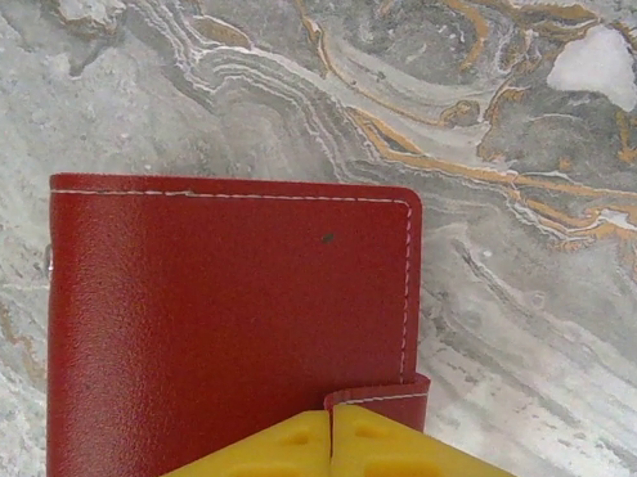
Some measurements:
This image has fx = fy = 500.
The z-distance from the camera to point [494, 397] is 12.6 centimetres.
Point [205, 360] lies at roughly 9.3 centimetres from the camera.
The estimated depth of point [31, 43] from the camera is 13.9 centimetres.
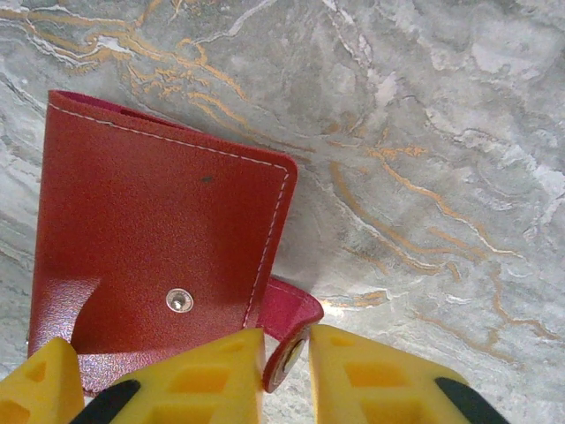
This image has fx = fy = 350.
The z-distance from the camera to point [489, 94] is 10.3 centimetres.
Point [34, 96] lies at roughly 11.1 centimetres from the camera.
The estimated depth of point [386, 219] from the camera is 11.5 centimetres.
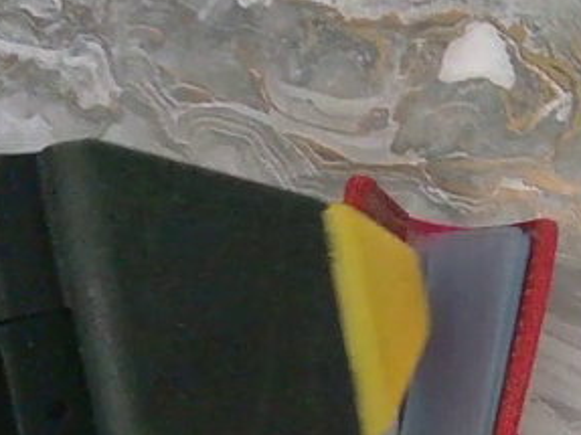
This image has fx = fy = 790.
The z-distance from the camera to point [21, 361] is 9.8 centimetres.
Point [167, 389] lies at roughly 9.9 centimetres from the camera.
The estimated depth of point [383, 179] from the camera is 22.4 centimetres.
